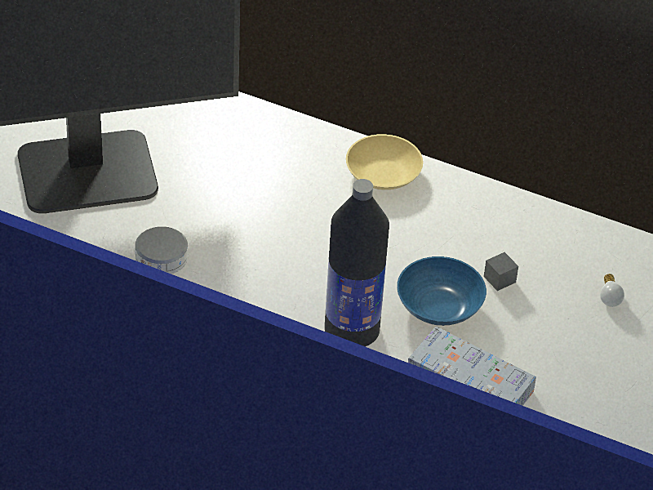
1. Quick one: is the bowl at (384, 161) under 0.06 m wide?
Nope
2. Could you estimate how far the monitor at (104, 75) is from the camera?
About 3.32 m from the camera.
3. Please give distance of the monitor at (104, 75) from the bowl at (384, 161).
Around 0.52 m, point to point.
